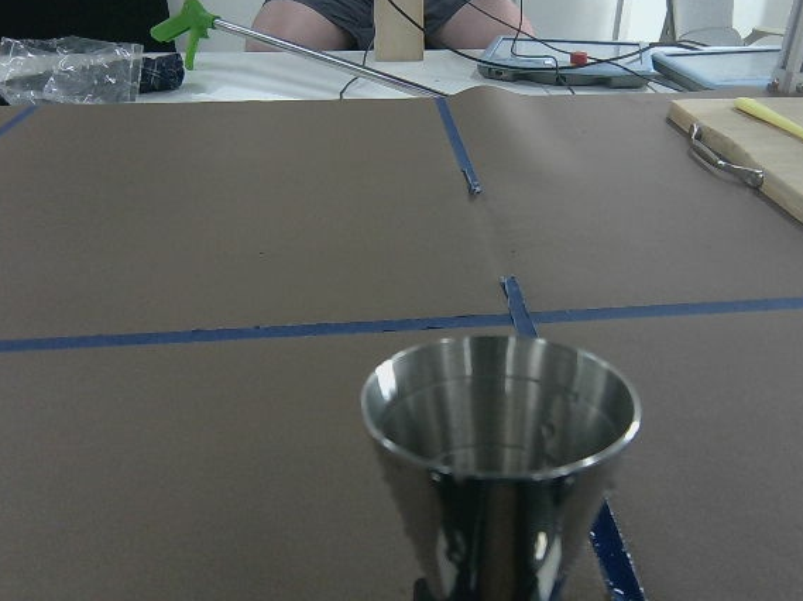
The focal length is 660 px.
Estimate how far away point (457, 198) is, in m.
0.474
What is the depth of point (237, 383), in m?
0.297
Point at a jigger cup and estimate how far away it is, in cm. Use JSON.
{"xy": [501, 432], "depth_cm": 18.8}
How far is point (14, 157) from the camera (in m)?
0.534
